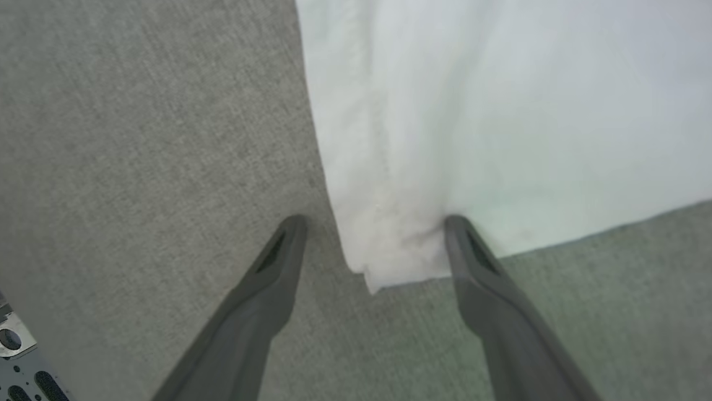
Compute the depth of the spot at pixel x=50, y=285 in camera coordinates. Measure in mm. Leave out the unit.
124
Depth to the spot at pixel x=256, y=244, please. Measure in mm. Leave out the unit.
106
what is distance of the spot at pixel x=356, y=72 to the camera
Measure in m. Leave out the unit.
0.088
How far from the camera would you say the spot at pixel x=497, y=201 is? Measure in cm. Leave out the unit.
9.2
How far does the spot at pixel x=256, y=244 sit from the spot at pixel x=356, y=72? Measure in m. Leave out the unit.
0.056
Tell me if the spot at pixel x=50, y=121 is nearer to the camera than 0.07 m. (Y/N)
N
